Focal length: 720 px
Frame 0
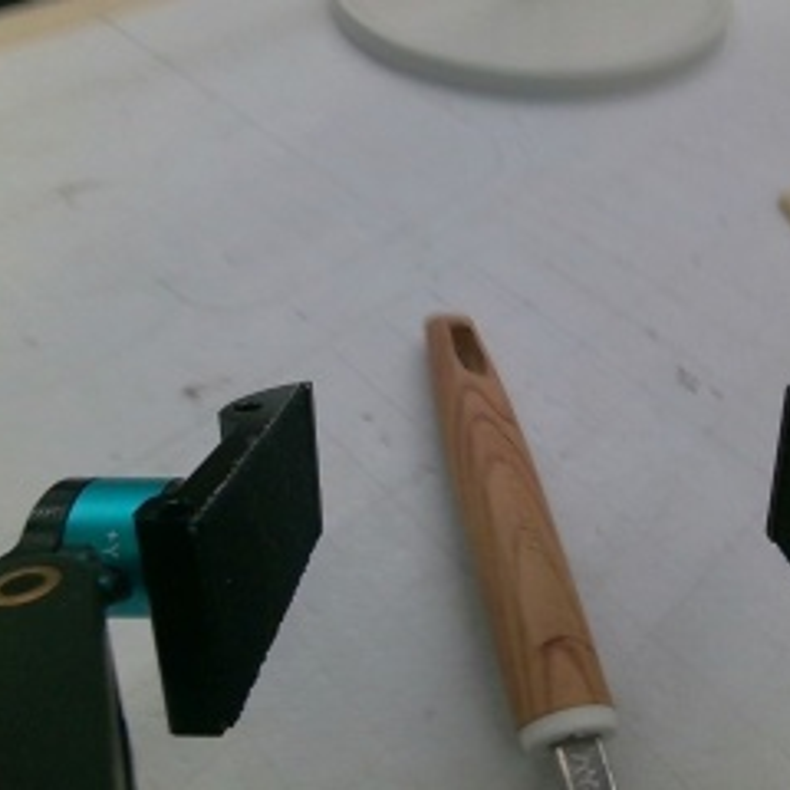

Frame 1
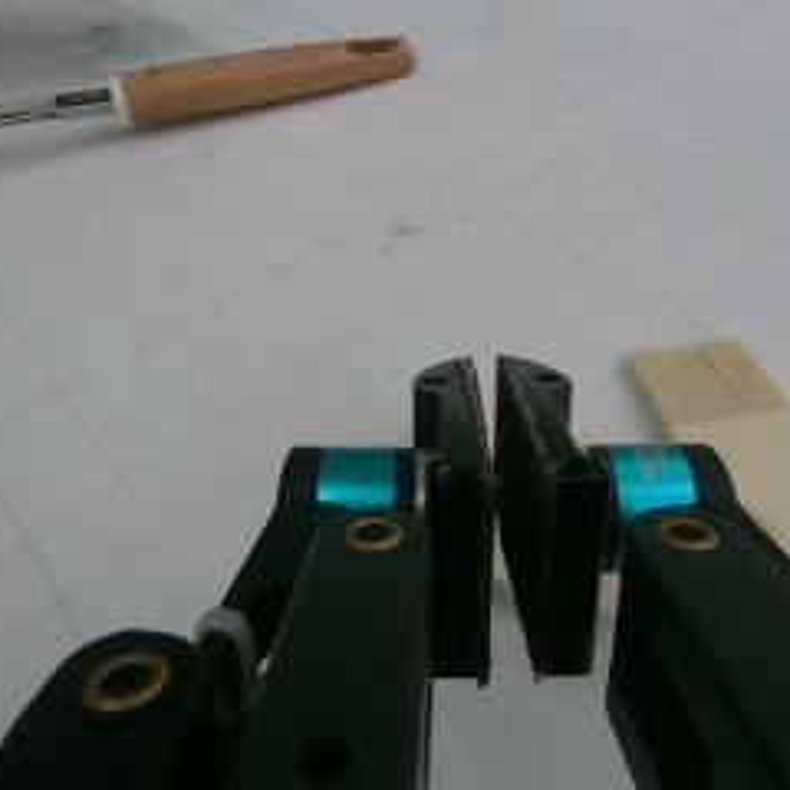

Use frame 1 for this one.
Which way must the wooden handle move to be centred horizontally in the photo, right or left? right
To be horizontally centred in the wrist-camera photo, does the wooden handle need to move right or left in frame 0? left
